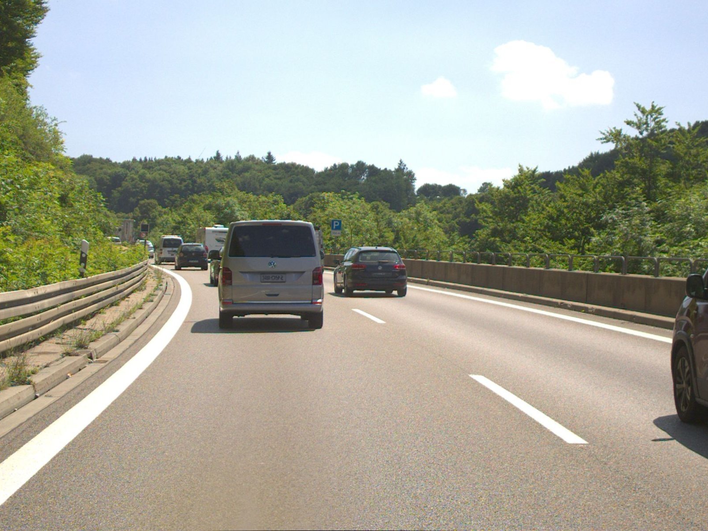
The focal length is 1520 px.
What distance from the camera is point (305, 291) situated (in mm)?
25824

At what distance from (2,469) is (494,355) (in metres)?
11.3

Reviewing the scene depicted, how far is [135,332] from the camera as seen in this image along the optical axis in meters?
24.0

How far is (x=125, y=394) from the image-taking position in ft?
50.1

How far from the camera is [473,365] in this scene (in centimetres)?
1895

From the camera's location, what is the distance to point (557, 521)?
843 centimetres

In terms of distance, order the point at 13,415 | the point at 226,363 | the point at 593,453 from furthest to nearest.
the point at 226,363, the point at 13,415, the point at 593,453

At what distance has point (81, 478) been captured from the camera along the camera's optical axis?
9779mm

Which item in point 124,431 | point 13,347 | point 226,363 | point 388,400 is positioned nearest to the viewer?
point 124,431

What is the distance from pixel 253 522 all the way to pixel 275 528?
0.73 ft

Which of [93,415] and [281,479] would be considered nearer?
[281,479]

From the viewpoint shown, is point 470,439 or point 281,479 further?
point 470,439

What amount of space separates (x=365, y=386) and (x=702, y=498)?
716 centimetres

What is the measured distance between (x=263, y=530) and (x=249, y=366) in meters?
10.6

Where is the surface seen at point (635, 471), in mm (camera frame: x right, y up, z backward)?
(1901, -1385, -10274)

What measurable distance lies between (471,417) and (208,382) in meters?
4.09

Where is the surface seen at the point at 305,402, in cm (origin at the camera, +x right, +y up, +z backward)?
(-47, -131, -1456)

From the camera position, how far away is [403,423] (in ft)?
42.3

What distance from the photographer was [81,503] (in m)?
8.79

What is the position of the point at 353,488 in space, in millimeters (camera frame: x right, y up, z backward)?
(-1, -1406, -9618)

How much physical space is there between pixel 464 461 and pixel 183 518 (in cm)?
277

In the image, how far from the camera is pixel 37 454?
1091cm

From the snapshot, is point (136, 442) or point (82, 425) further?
point (82, 425)
